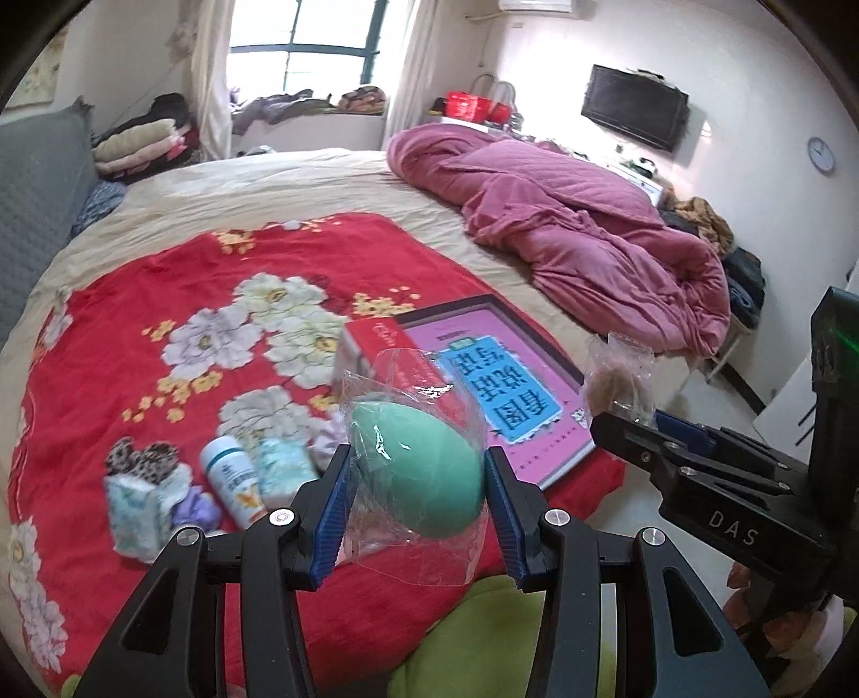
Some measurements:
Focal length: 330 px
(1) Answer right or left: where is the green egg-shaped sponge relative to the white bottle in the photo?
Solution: right
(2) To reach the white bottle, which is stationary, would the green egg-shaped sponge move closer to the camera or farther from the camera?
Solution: farther
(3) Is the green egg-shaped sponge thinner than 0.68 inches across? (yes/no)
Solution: no
